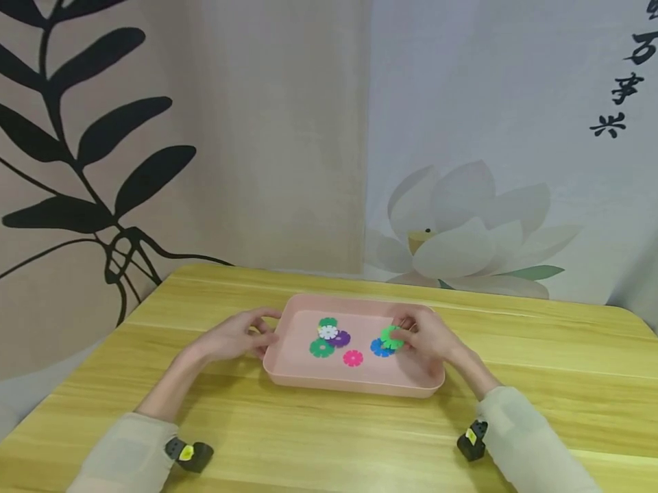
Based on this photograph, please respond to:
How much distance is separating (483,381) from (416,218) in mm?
326

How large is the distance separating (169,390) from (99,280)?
0.26m

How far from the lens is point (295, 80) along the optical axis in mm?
479

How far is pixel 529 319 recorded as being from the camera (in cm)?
60.6

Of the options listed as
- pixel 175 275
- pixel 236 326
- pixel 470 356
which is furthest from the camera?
pixel 175 275

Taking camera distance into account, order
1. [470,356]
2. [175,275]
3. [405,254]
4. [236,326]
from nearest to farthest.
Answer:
[470,356], [236,326], [405,254], [175,275]

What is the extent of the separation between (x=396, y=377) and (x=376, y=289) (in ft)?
0.69

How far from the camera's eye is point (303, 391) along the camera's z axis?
0.49 meters

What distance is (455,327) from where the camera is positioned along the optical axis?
1.890ft

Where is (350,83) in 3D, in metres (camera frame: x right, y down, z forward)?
(0.032, -0.253, 0.461)

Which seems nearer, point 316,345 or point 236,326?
point 236,326

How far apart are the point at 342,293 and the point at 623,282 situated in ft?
1.92

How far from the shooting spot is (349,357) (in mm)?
535

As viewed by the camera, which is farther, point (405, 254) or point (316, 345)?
point (405, 254)

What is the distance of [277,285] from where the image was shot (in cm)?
68.0

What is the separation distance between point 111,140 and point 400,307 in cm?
55.2

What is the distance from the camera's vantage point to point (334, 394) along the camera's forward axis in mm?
483

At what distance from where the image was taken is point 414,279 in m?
0.69

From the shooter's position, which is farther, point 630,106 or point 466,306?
point 466,306

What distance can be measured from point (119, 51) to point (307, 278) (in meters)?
0.49

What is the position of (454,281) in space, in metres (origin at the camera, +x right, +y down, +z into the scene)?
(0.269, 0.083, 0.673)

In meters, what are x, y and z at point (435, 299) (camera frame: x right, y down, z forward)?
(0.221, 0.122, 0.654)

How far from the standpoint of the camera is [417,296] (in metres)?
0.65
